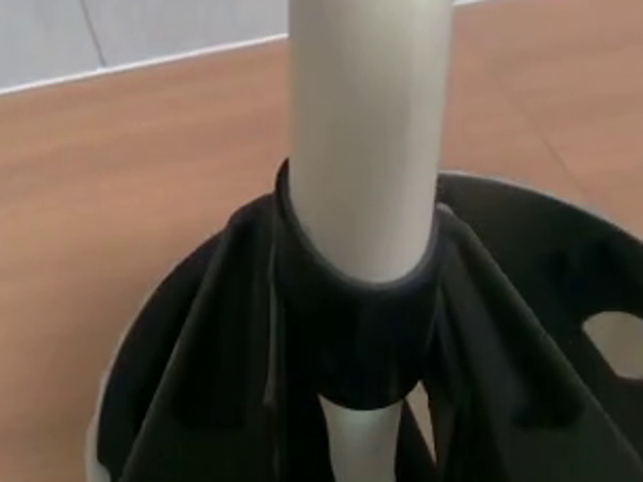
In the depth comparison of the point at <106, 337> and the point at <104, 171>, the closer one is the point at <106, 337>.
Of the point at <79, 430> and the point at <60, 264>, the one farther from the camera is the point at <60, 264>.
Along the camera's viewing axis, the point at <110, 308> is 17.0 inches out.
